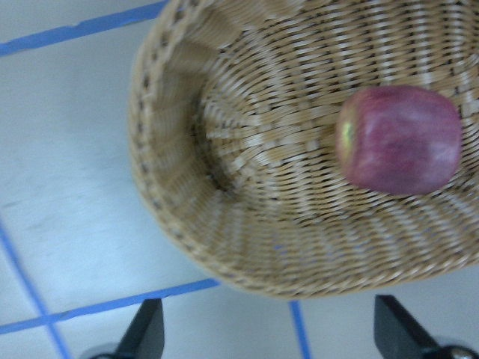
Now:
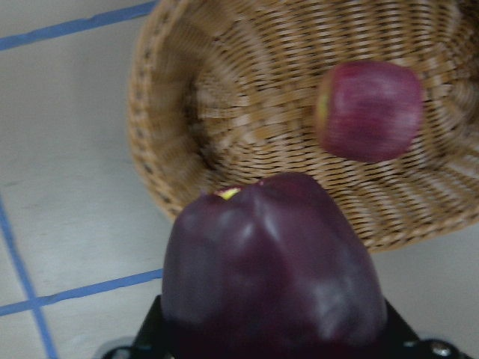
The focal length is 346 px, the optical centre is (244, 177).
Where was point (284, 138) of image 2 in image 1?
[301, 159]
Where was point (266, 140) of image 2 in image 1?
[281, 162]
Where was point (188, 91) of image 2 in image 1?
[193, 109]
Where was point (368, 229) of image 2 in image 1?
[393, 259]
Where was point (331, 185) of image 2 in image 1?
[351, 205]
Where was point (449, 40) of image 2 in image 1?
out of view
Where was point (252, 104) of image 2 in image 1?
[265, 123]
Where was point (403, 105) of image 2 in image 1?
[442, 143]
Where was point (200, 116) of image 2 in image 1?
[208, 136]
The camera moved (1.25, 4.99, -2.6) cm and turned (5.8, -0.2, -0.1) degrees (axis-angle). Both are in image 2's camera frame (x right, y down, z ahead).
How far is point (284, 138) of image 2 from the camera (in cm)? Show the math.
Match in image 1: (301, 159)
Lens distortion: small
With the camera's turn undone = (301, 159) rotated by (-5.8, 0.2, 0.1) degrees = (302, 194)
Disparity in y = 194 - 138 = 56 px
Pixels from centre = 194 - 177 = 17 px
Depth = (focal length × move down - pixels from centre × move ahead) / disparity = (346 × 4.99 - 17 × (-2.6)) / 56 = (1726.54 - (-44.2)) / 56 = 1770.74 / 56 = 31.6 cm
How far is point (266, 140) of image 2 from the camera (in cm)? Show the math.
Match in image 1: (281, 162)
Lens distortion: small
With the camera's turn undone = (281, 162) rotated by (-5.8, 0.2, 0.1) degrees = (282, 197)
Disparity in y = 197 - 140 = 57 px
Pixels from centre = 197 - 177 = 20 px
Depth = (focal length × move down - pixels from centre × move ahead) / disparity = (346 × 4.99 - 20 × (-2.6)) / 57 = (1726.54 - (-52)) / 57 = 1778.54 / 57 = 31.2 cm
